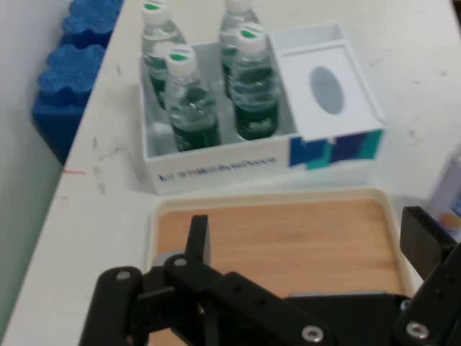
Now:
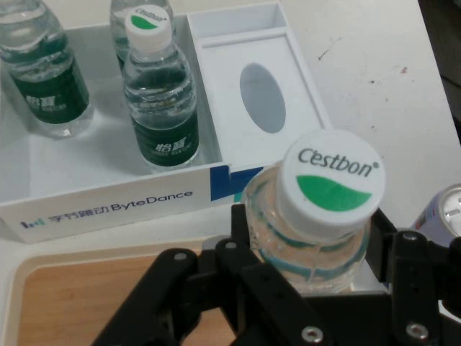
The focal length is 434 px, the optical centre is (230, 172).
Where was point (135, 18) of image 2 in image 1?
[243, 31]
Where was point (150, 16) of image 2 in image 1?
[252, 30]
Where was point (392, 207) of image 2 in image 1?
[431, 174]
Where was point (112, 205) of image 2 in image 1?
[220, 167]
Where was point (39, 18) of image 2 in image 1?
[173, 37]
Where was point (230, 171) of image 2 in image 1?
[304, 140]
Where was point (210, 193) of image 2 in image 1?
[288, 160]
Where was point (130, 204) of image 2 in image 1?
[232, 166]
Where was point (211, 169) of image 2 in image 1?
[289, 139]
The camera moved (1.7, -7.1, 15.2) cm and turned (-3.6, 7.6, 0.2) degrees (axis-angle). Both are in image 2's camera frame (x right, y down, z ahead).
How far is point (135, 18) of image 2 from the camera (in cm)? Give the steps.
Same point in image 1: (243, 31)
Lens distortion: small
With the camera's turn undone = (243, 31) rotated by (3.6, -7.6, -0.2) degrees = (184, -1)
Parallax in x = 184 - 135 = 49 px
Pixels from centre = 184 - 230 = -46 px
Depth = (focal length × move right - pixels from centre × move ahead) / parallax = (434 × 1.7 - (-46) × 15.2) / 49 = (737.8 - (-699.2)) / 49 = 1437 / 49 = 29.3 cm
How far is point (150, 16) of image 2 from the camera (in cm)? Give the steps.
Same point in image 1: (252, 30)
Lens distortion: small
With the camera's turn undone = (252, 30) rotated by (3.6, -7.6, -0.2) degrees = (194, -1)
Parallax in x = 194 - 150 = 44 px
Pixels from centre = 194 - 230 = -36 px
Depth = (focal length × move right - pixels from centre × move ahead) / parallax = (434 × 1.7 - (-36) × 15.2) / 44 = (737.8 - (-547.2)) / 44 = 1285 / 44 = 29.2 cm
